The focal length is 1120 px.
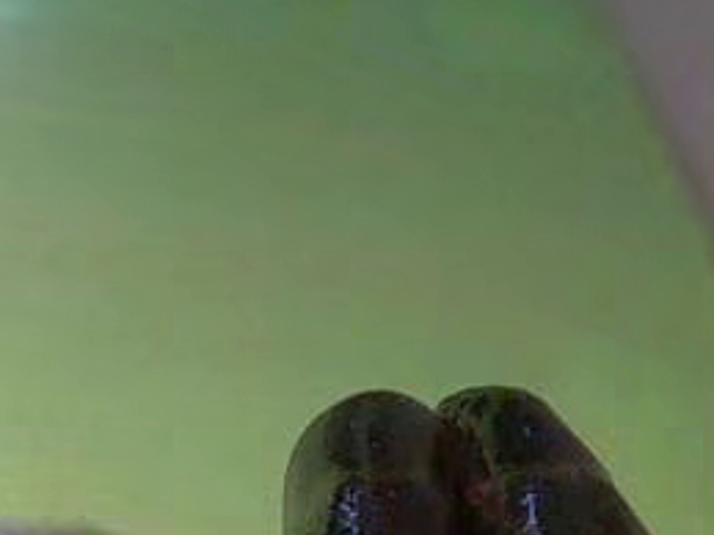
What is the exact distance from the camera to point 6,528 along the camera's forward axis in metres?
0.25

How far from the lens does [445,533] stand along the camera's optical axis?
7.2cm

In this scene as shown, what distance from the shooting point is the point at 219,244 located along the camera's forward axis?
1.131ft

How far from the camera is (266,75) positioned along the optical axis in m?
0.42

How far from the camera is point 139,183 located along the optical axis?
35.8cm

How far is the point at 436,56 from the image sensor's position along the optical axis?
1.512ft

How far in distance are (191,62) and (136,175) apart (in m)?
0.07

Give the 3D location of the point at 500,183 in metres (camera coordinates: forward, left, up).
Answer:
(0.405, -0.052, 0.029)

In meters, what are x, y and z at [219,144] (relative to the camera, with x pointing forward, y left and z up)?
(0.382, 0.047, 0.041)

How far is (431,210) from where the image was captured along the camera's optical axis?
38.4cm

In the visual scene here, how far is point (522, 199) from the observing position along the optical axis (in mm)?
401

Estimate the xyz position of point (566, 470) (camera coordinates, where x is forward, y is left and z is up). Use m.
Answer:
(0.076, -0.015, -0.014)

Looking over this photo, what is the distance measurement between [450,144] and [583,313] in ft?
0.29

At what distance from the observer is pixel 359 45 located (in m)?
0.45
